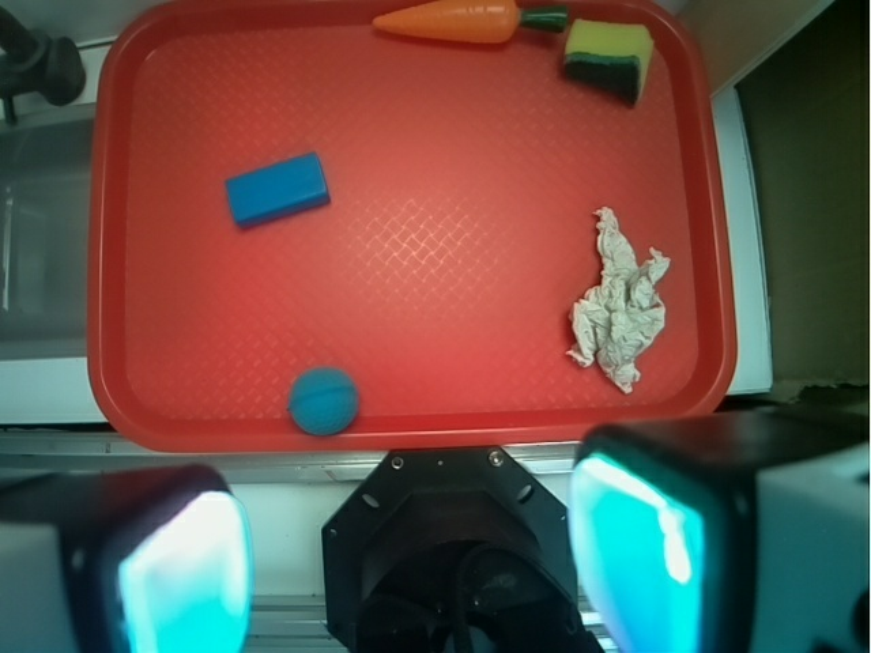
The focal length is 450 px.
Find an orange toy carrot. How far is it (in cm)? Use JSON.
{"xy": [456, 21], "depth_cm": 29.8}
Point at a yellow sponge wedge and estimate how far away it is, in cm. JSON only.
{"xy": [609, 57], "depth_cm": 29.4}
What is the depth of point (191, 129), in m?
0.301
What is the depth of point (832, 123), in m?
0.243
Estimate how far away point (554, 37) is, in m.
0.313
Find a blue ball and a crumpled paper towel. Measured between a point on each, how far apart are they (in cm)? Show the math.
Blue ball: at (324, 400), depth: about 26.5 cm
Crumpled paper towel: at (619, 306), depth: about 27.8 cm
Gap in the image plane: about 19.0 cm
Depth gap = 27.8 - 26.5 = 1.3 cm
Distance = sqrt(gap in the image plane^2 + depth gap^2) = sqrt(19.0^2 + 1.3^2) = 19.0 cm
